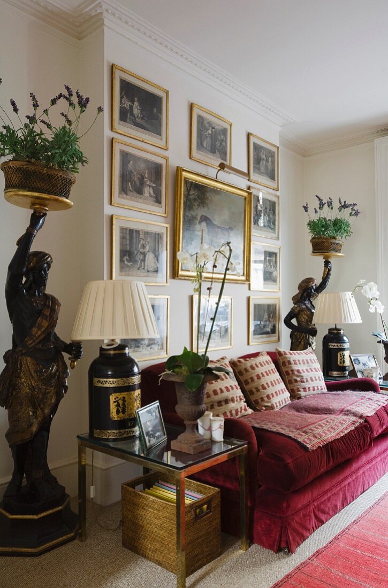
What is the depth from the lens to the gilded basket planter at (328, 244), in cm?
493.0
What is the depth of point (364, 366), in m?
4.672
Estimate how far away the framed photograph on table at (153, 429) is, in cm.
248.4
